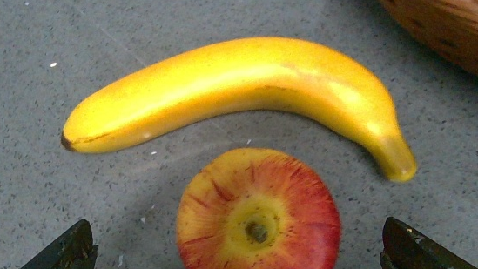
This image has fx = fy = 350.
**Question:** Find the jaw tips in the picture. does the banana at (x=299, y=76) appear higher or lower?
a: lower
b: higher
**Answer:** b

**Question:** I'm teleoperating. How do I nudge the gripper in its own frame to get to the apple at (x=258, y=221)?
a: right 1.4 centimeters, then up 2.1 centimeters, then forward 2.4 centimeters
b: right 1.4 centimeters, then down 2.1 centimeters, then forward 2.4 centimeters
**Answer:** b

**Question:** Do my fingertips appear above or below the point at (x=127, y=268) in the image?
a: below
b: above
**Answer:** b

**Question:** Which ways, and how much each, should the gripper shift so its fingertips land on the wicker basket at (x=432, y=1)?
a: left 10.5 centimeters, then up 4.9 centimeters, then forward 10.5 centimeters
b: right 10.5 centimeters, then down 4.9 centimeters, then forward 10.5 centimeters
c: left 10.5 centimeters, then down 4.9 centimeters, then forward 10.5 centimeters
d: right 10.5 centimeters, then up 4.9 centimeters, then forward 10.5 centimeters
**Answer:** d

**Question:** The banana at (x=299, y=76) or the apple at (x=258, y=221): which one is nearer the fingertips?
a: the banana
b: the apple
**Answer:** b

